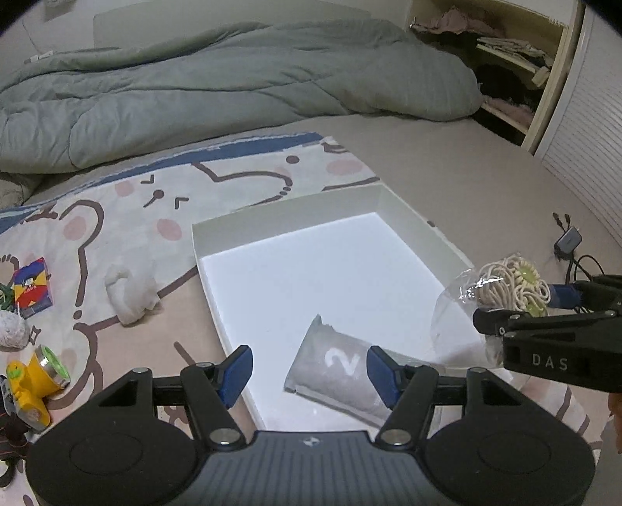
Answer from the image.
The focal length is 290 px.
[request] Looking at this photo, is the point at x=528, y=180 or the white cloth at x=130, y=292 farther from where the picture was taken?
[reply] point at x=528, y=180
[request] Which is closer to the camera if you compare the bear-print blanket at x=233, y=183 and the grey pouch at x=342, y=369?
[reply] grey pouch
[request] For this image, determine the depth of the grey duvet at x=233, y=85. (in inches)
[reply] 21.5
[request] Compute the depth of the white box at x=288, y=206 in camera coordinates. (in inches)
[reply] 13.7
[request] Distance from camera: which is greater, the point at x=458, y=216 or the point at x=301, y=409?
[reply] point at x=458, y=216
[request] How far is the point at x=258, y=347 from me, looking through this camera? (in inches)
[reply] 10.5
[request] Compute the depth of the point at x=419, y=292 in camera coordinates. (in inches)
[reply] 13.2
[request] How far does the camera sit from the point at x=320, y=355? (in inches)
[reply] 10.0
